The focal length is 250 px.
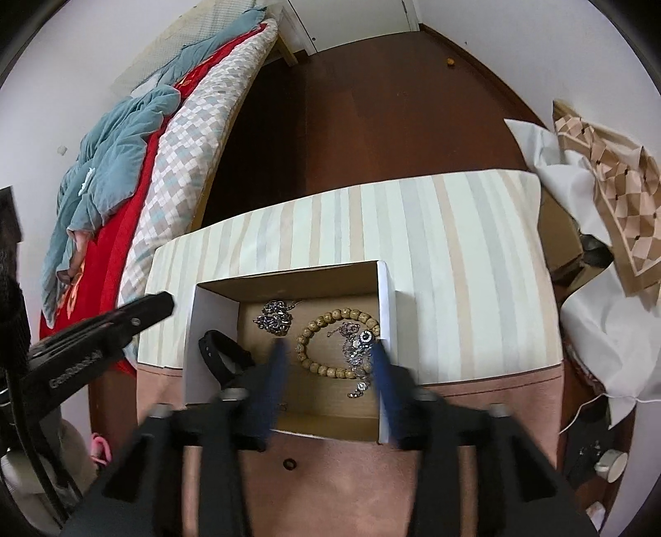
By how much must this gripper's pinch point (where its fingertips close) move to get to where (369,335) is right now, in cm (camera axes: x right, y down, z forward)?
(3.5, 1.1, 8.9)

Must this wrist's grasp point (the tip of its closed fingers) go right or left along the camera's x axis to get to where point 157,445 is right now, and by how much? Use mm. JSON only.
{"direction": "left", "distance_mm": 50}

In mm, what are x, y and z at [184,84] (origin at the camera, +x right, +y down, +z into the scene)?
(-615, -837, 707)

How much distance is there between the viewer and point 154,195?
0.44 meters

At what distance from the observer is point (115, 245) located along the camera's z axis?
38.6 centimetres

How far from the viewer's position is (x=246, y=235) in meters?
0.32

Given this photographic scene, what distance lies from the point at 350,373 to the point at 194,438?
6.49 inches

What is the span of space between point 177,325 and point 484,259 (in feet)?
1.28

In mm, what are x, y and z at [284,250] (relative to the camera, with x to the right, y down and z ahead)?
(-50, -34, 288)

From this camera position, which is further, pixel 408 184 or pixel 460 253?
pixel 408 184

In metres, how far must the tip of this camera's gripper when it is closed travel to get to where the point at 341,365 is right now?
0.10

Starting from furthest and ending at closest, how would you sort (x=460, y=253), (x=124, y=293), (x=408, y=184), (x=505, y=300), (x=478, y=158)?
1. (x=478, y=158)
2. (x=124, y=293)
3. (x=408, y=184)
4. (x=460, y=253)
5. (x=505, y=300)

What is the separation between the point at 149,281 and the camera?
377 millimetres

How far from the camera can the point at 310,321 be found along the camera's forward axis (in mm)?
249

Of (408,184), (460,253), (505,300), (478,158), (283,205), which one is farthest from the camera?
(478,158)

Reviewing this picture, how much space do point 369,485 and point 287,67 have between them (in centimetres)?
231.5

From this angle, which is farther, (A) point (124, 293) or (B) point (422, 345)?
(A) point (124, 293)

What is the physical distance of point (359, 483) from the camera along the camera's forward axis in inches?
7.11

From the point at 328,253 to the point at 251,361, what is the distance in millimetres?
138

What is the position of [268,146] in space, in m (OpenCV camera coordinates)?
(-0.296, -0.666, 1.109)

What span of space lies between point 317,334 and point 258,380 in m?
0.15

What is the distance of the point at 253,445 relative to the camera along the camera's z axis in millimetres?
65

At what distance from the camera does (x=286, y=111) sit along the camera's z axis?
1.18 m

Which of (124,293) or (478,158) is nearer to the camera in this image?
(124,293)

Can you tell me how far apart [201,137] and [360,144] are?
2.039ft

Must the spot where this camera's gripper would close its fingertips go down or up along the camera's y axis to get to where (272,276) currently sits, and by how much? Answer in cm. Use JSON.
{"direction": "up", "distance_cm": 4.0}

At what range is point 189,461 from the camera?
0.24m
